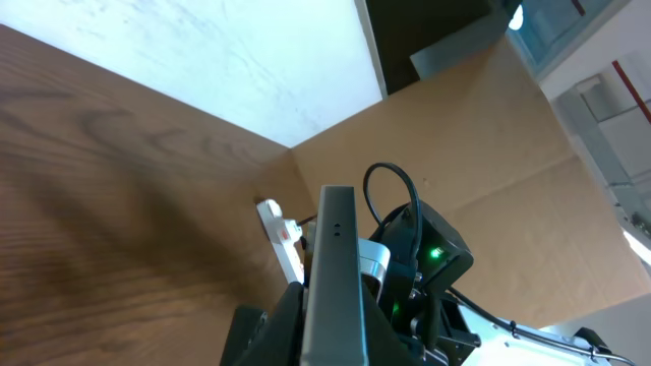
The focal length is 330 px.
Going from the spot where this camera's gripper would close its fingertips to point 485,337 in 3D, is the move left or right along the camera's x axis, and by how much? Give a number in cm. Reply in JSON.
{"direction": "right", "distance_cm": 15.1}

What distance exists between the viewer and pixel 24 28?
14.21 inches

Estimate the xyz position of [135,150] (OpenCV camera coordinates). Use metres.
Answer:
(-0.260, -0.044, 0.445)

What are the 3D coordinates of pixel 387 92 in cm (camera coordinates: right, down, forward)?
(18.4, -28.5, 103.4)

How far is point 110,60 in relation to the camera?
17.81 inches

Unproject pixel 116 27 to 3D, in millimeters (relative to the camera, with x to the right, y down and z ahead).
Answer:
(-263, -193, 407)

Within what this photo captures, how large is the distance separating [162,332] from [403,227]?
289 millimetres

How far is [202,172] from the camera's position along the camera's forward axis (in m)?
0.579

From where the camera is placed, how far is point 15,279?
256 mm

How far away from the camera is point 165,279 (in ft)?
1.294

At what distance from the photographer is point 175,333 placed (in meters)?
0.372

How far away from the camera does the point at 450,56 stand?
1.022 metres

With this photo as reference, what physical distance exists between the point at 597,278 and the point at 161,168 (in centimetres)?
107.9

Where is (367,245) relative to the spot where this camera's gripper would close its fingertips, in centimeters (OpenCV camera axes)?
(2.3, 0.1, 8.7)

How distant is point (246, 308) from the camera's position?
213mm

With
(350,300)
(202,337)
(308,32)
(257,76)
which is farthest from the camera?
(257,76)

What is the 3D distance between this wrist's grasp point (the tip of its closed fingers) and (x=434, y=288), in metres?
0.205

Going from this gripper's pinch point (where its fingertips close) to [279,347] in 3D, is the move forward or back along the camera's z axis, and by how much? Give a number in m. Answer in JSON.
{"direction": "back", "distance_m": 0.035}

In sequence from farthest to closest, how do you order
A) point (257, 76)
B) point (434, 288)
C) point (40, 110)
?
point (257, 76) → point (40, 110) → point (434, 288)

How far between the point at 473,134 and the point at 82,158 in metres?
0.944

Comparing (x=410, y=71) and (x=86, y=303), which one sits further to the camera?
(x=410, y=71)

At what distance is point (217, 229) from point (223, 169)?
0.156 meters

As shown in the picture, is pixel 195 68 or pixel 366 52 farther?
pixel 366 52

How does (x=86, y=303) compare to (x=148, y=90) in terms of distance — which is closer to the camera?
(x=86, y=303)

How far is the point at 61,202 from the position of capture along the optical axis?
1.040 feet

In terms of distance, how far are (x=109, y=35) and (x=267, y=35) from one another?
0.224 metres

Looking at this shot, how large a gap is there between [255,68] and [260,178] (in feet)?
0.935
